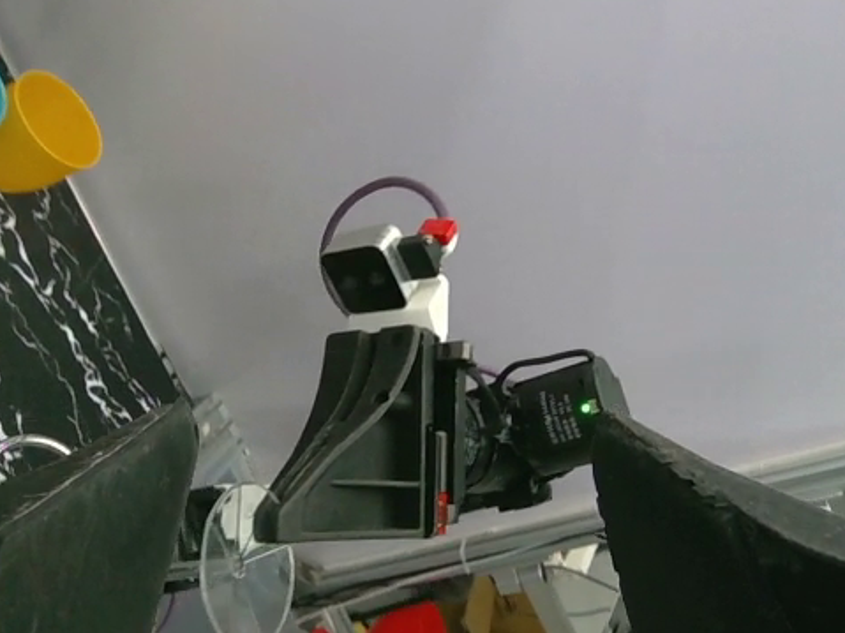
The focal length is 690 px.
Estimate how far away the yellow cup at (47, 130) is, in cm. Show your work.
Real size ≈ 10.3 cm
Endpoints: (2, 191), (77, 92)
Size in pixels = sqrt((77 - 2)^2 + (191 - 92)^2) = 124 px
Depth = focal length * real size / size in pixels = 690 * 10.3 / 124 = 57.3 cm
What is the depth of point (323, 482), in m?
0.289
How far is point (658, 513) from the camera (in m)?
0.106
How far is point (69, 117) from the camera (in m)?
0.578
